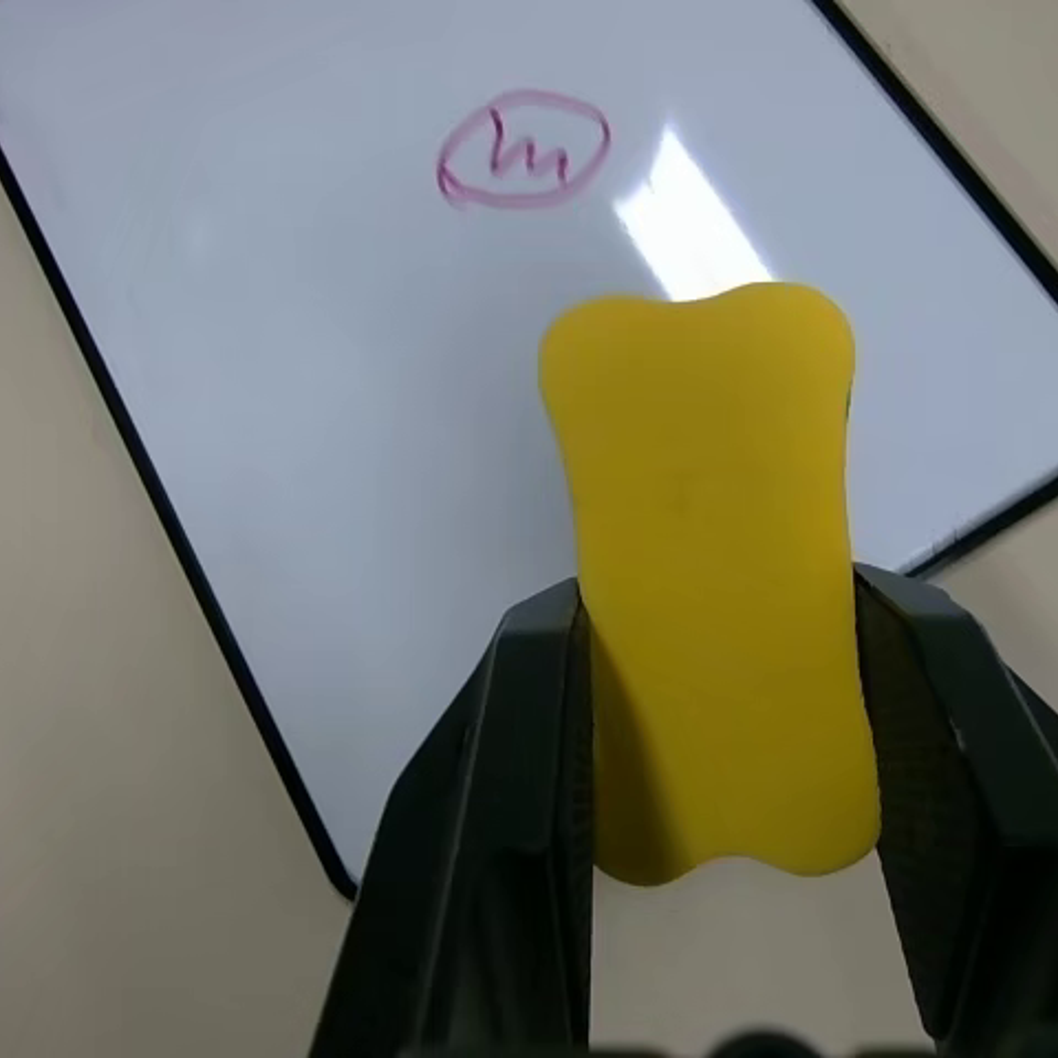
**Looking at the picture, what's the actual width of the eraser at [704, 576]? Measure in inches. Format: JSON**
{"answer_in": 1.1}

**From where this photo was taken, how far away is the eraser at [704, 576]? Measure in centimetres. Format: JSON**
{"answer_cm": 9.1}

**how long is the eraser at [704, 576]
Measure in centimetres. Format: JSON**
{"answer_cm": 5.9}

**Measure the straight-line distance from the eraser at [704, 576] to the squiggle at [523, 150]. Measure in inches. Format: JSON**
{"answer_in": 5.7}

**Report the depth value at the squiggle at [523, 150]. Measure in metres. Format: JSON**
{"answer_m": 0.198}

